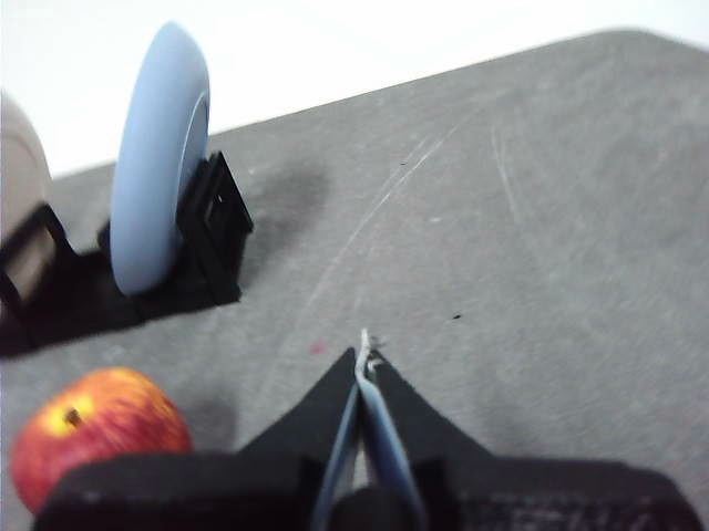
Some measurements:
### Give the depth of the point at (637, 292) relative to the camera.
11.4 in.

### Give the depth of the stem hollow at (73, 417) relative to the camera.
9.0 in.

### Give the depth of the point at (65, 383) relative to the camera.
13.8 in.

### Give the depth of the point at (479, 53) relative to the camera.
28.7 in.

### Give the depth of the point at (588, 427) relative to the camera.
9.0 in.

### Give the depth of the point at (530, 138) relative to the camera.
19.1 in.

